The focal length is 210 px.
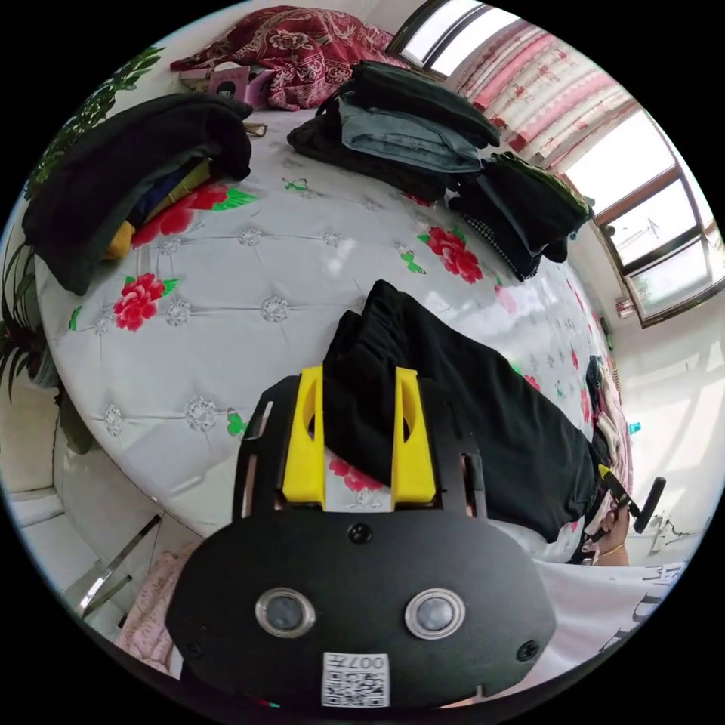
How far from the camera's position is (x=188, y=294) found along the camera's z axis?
0.191 metres

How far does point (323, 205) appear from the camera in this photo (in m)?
0.293

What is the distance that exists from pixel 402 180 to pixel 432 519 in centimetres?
57.0

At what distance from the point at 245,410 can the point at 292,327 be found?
105mm

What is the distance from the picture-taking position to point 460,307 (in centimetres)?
34.1

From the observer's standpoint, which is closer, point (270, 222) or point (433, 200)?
point (270, 222)

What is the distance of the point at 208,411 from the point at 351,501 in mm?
176

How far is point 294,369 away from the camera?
22.0 cm

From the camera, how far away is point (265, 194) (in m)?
0.258

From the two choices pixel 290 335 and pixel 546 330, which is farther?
pixel 546 330

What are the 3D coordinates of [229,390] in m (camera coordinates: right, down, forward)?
(-0.139, 0.023, 0.190)

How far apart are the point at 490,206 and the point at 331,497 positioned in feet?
2.090

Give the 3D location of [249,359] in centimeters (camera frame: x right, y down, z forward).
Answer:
(-12.3, -0.8, 20.5)

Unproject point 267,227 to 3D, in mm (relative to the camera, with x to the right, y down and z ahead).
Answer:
(-141, -200, 247)

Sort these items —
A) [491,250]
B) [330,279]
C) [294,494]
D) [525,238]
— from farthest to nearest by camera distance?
[491,250], [525,238], [330,279], [294,494]

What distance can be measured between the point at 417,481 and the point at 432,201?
582 mm

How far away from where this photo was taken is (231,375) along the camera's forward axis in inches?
7.63

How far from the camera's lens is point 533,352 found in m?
0.412

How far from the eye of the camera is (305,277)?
0.822ft

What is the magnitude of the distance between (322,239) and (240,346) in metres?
0.193

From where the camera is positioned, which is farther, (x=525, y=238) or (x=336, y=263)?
(x=525, y=238)

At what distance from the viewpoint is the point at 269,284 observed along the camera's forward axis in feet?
0.761

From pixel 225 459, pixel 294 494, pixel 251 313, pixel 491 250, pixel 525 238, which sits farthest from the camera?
pixel 491 250
